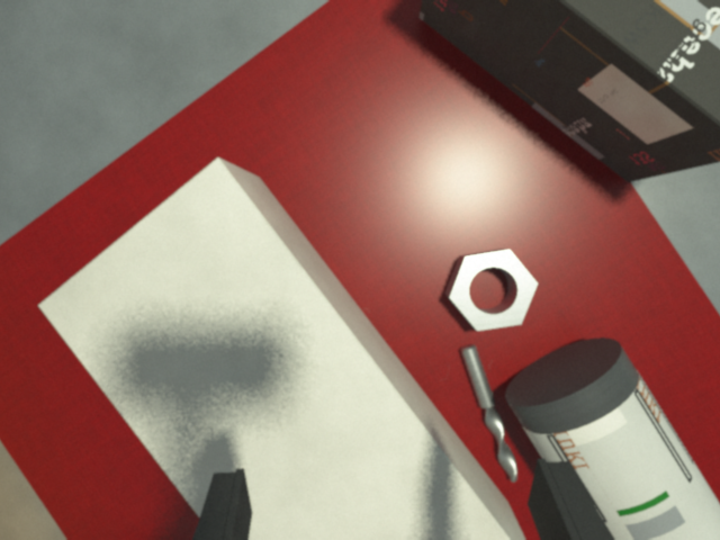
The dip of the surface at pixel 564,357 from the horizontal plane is 90°.
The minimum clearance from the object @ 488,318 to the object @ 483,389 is 1.0 centimeters.
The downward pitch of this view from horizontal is 86°.
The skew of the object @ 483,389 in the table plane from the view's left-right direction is 71°.
